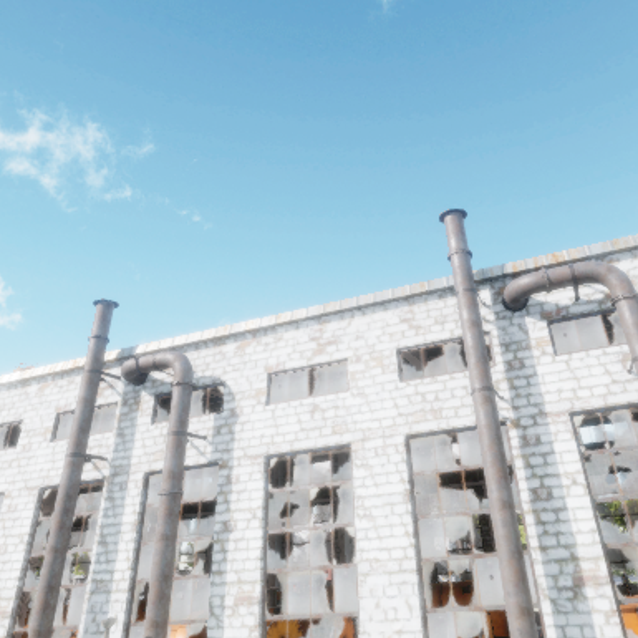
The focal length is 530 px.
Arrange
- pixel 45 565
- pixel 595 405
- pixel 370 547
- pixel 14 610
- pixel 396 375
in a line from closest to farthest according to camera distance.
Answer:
pixel 595 405
pixel 370 547
pixel 396 375
pixel 45 565
pixel 14 610

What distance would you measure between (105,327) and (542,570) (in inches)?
640

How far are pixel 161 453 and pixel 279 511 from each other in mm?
18801

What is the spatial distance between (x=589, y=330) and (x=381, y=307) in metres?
10.0

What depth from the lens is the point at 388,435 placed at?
51.3ft

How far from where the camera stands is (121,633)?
57.3 ft

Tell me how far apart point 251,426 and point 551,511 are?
9.12 meters

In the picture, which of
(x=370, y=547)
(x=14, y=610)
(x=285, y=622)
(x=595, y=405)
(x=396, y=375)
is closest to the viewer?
(x=595, y=405)

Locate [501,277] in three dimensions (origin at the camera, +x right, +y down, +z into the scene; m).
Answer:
(5.53, -1.28, 15.45)

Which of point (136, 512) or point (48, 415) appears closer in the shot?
point (136, 512)

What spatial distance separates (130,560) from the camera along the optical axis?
18.2m

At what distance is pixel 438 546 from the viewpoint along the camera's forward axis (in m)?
53.7

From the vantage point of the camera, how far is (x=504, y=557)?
1226 centimetres

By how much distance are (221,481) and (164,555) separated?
7.81ft

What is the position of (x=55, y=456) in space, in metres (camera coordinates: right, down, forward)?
(-9.25, 4.69, 21.06)

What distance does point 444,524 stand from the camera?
48693 millimetres

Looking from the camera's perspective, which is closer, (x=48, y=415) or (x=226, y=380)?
(x=226, y=380)

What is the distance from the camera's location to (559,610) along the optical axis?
1255 cm

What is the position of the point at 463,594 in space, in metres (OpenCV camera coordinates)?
(6.86, 12.52, 26.06)

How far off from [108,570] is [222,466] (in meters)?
4.65

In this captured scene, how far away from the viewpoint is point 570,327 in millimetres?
20227

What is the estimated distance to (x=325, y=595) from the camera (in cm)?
2893

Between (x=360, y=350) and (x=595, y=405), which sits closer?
(x=595, y=405)
